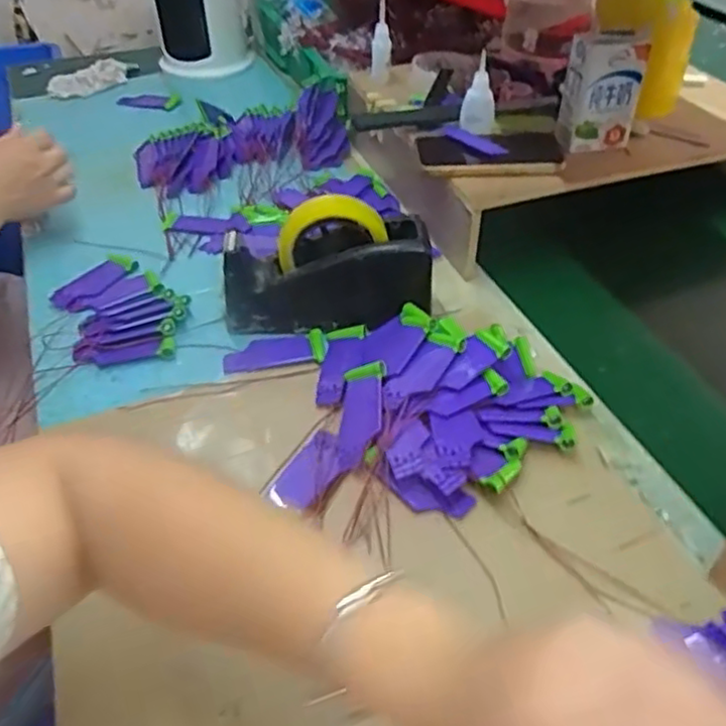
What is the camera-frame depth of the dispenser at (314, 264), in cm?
61.7
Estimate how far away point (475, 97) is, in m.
0.710
